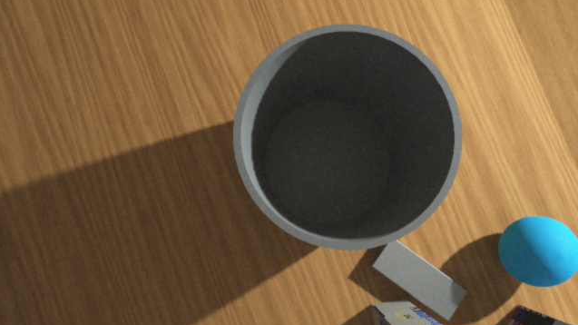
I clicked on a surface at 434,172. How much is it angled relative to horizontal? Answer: 89°
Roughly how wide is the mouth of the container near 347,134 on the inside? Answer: 12.6 cm
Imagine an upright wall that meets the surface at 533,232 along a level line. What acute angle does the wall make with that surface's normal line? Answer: 50°
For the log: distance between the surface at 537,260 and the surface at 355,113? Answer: 18.4 cm
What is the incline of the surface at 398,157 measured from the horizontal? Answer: 82°
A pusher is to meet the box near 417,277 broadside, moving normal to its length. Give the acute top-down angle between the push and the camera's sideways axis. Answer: 56°
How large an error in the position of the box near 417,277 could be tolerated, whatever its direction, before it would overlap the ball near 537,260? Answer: 3.5 cm
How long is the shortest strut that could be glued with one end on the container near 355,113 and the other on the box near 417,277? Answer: 2.4 cm
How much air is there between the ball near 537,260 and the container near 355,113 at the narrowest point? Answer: 9.3 cm
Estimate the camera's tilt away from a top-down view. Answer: 8°
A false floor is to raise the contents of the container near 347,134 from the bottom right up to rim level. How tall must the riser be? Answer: 11.7 cm
